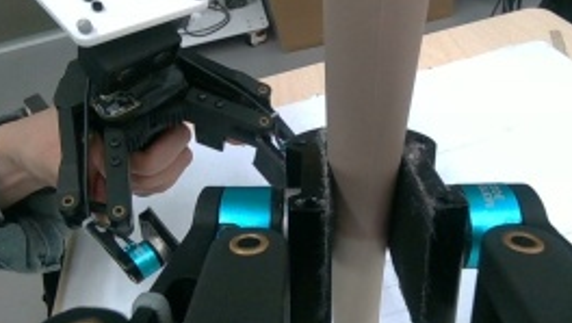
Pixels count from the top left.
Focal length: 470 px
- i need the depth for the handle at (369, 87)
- Around 74 mm
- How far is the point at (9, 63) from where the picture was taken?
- Around 2331 mm
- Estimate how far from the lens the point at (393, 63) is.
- Around 71 mm
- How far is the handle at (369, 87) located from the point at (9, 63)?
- Around 2672 mm
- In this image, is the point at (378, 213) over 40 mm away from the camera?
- Yep
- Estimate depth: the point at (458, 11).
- Around 1913 mm
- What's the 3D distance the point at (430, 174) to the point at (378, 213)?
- Around 13 mm
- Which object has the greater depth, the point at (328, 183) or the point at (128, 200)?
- The point at (128, 200)
